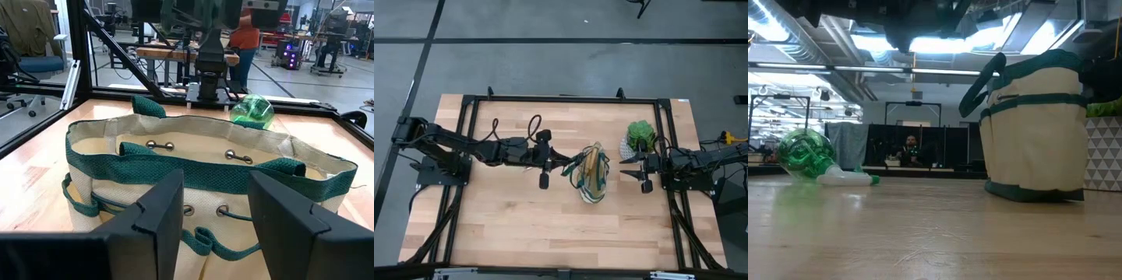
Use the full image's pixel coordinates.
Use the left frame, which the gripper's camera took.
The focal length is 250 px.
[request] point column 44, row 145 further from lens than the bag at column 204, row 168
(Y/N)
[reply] Y.
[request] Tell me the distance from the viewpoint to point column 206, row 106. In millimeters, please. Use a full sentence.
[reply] In this image, the depth of point column 206, row 106 is roughly 712 mm.
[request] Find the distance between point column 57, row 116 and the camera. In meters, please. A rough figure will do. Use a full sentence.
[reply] Measured from the camera, point column 57, row 116 is 0.60 m away.
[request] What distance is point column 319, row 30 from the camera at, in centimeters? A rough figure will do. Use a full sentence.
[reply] The range from the camera to point column 319, row 30 is 451 cm.
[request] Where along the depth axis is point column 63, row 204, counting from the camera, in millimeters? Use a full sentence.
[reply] Point column 63, row 204 appears at a camera distance of 335 mm.
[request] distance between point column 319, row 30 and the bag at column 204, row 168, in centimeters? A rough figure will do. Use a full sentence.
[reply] Measured point to point, point column 319, row 30 and the bag at column 204, row 168 are 536 cm apart.
